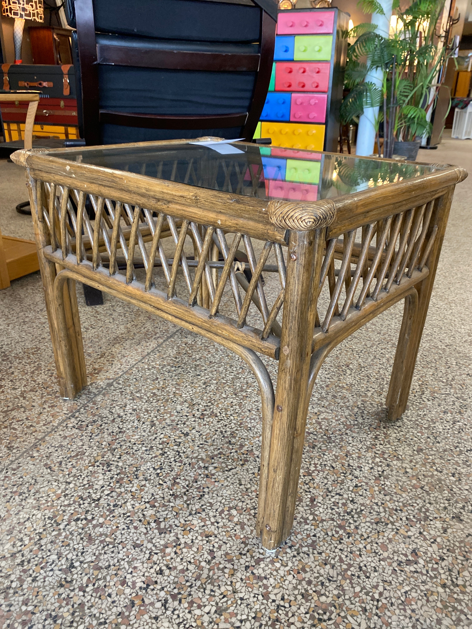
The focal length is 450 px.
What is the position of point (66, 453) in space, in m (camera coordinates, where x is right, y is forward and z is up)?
(-0.36, 0.95, -0.29)

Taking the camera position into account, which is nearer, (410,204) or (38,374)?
(410,204)

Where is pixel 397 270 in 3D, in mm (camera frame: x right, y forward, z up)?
(291, 813, 79)

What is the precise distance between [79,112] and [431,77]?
129 inches

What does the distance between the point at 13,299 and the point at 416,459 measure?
4.81ft

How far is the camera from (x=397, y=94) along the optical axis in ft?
11.9

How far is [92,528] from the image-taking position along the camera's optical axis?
30.8 inches

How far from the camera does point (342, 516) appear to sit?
818mm

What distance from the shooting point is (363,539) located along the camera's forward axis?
0.78 m

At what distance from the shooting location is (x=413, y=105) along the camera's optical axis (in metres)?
3.81

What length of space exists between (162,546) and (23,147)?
7.19 feet

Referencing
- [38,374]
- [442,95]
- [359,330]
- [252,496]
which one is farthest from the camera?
[442,95]

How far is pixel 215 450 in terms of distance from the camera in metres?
0.97

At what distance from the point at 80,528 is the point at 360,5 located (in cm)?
493

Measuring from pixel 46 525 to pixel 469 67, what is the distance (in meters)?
13.2

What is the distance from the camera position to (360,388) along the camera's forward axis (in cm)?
120

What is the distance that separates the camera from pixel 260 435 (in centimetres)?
103

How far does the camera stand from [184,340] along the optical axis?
1.43m

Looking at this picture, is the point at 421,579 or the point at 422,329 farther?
the point at 422,329

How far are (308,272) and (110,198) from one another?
42cm

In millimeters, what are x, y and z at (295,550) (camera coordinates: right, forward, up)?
(100, 753, -394)

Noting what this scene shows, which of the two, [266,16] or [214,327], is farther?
[266,16]

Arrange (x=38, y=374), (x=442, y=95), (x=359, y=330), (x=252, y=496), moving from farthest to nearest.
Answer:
(x=442, y=95) > (x=359, y=330) > (x=38, y=374) > (x=252, y=496)
